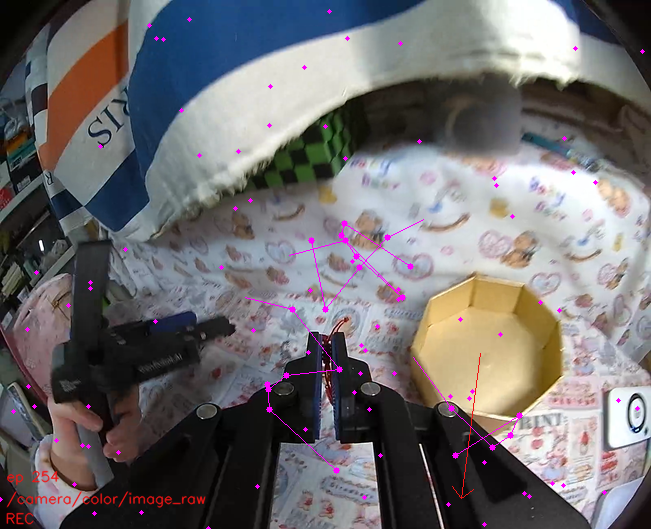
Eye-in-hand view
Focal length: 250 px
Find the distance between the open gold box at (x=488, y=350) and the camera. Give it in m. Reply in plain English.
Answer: It's about 0.172 m away.
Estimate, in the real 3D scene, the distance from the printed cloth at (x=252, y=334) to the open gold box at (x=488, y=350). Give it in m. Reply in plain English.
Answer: The distance is about 0.235 m.
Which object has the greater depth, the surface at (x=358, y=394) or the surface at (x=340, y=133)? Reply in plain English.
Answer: Farther: the surface at (x=340, y=133)
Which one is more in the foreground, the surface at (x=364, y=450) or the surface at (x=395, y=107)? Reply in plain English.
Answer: I'd say the surface at (x=364, y=450).
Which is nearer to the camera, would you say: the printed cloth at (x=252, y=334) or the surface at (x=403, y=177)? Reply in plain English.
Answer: The nearer one is the surface at (x=403, y=177).
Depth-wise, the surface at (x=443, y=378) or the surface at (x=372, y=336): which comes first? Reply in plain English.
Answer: The surface at (x=443, y=378) is the nearer one.
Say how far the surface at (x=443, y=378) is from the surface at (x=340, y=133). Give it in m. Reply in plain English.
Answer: My estimate is 0.202 m.
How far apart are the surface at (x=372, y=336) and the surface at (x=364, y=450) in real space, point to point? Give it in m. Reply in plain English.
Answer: It's about 0.105 m.
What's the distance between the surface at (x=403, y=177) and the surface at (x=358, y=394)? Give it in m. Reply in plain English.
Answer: Close to 0.142 m.
